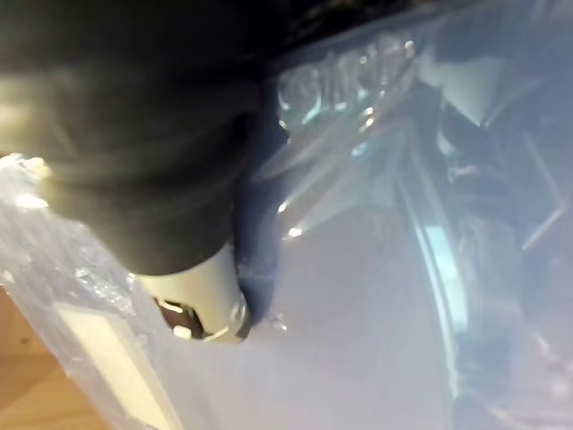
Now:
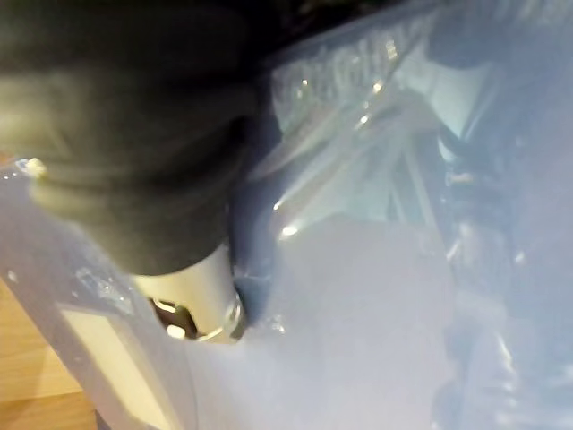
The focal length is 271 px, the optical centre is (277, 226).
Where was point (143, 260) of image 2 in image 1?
on the gripper
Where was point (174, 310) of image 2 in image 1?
on the gripper
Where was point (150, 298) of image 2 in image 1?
on the gripper
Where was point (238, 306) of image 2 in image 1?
on the gripper
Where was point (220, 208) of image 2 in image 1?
on the gripper
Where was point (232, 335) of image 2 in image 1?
on the gripper
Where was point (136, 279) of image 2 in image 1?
on the gripper
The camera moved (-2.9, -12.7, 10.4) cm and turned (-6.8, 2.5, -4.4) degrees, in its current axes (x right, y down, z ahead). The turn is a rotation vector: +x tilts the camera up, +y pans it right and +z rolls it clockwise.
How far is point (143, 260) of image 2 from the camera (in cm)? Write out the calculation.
Same point in image 1: it moves with the camera, so can't triangulate
Depth by eye ≈ 7.2 cm
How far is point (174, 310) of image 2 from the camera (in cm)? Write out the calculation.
Same point in image 1: it moves with the camera, so can't triangulate
Depth by eye ≈ 8.4 cm
